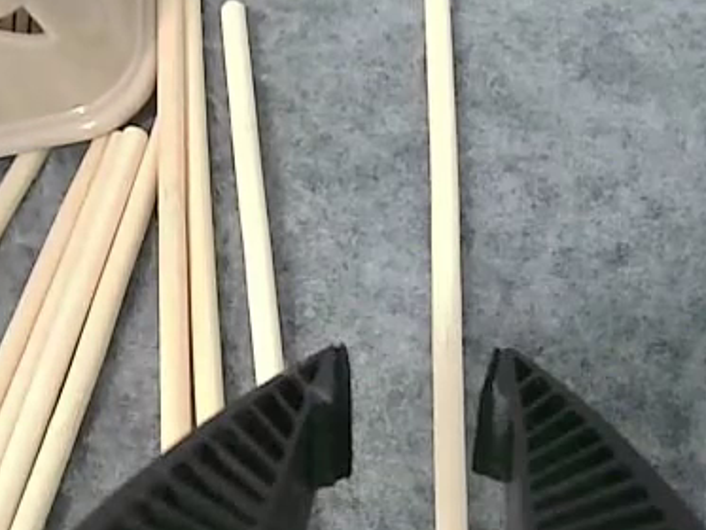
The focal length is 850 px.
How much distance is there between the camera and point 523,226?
0.172m

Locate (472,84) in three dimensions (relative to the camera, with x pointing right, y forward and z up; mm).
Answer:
(26, 185, 40)

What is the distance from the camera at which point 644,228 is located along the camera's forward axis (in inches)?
6.53

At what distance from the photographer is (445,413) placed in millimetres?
163

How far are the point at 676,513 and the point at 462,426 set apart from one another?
0.070 metres

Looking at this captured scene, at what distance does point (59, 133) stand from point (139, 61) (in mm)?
24

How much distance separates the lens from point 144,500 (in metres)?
0.097

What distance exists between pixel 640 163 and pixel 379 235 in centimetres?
5.6

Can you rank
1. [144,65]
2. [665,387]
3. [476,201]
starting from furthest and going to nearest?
[144,65]
[476,201]
[665,387]

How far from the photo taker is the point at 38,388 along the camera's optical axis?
0.180 m

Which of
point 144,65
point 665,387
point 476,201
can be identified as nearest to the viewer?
point 665,387

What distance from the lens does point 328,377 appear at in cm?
12.4

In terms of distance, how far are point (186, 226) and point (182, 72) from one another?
3.8 centimetres

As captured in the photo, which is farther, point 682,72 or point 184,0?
point 184,0

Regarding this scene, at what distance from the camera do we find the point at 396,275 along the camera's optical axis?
0.176 meters

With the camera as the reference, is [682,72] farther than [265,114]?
No

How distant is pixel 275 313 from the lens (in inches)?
6.97

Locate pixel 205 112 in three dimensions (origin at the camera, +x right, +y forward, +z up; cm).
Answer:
(-3.4, 19.6, 3.5)

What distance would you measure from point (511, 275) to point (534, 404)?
2.18 inches

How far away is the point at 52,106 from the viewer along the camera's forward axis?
0.631ft

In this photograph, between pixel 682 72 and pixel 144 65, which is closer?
pixel 682 72

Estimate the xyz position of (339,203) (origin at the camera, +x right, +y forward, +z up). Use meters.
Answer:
(-0.003, 0.184, 0.013)
